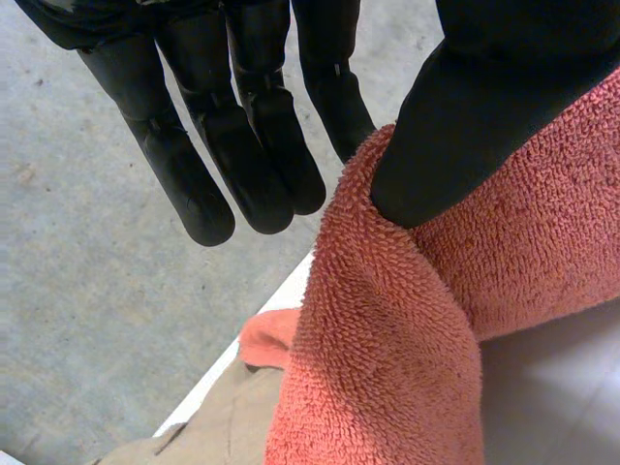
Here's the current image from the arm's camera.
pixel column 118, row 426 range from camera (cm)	60.3
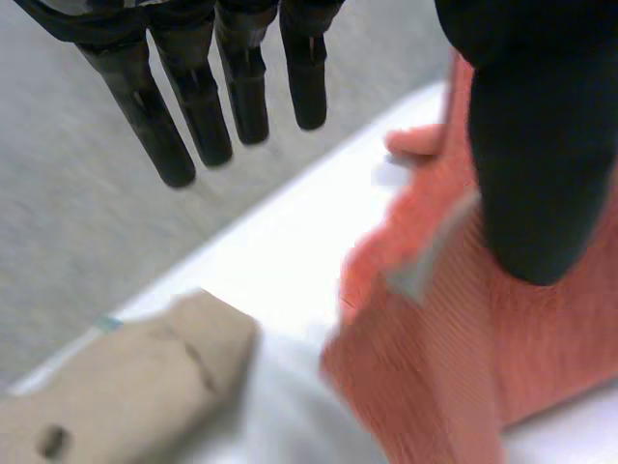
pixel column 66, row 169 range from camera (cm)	59.7
